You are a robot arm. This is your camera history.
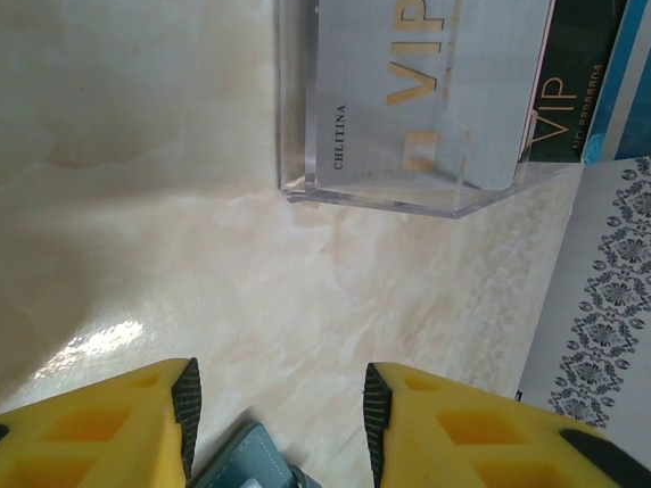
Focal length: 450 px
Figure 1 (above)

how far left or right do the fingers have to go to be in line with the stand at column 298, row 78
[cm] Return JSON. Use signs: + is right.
{"right_cm": 0.4}
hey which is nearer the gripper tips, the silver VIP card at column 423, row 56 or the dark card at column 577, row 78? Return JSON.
{"estimate": "silver VIP card"}
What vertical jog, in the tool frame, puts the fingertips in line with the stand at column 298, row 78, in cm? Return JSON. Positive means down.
{"down_cm": -5.2}
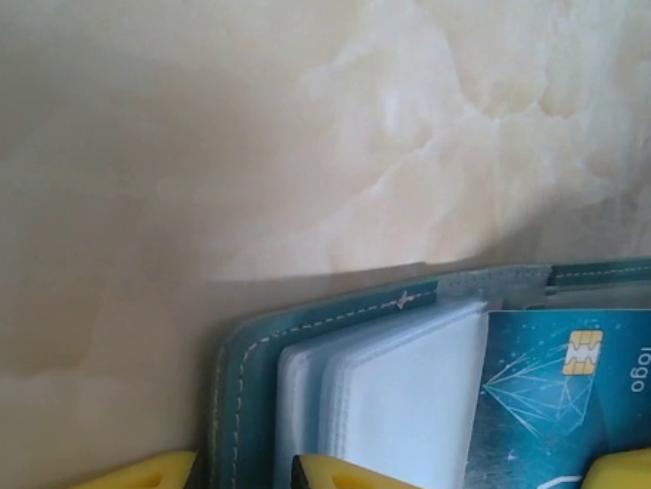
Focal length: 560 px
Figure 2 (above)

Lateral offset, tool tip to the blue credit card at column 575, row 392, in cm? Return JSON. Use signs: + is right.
{"right_cm": 7.7}
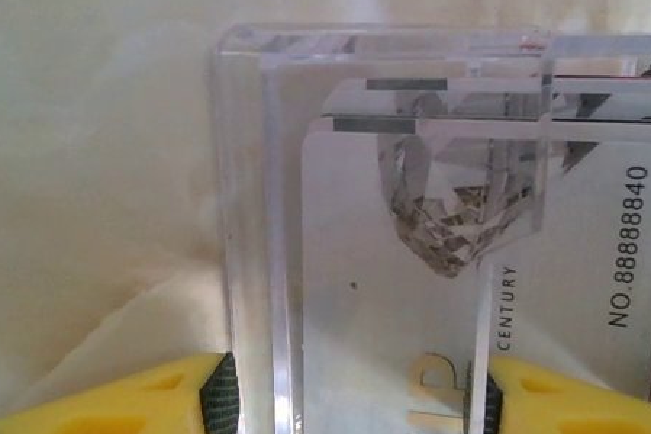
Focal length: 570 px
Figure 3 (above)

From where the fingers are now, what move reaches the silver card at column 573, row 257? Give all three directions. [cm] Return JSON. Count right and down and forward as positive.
{"right_cm": 3.4, "down_cm": -2.2, "forward_cm": 0.5}
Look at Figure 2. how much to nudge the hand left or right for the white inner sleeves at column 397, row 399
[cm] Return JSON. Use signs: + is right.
{"right_cm": 2.7}
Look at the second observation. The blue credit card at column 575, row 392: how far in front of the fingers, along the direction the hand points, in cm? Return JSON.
{"estimate_cm": 3.7}
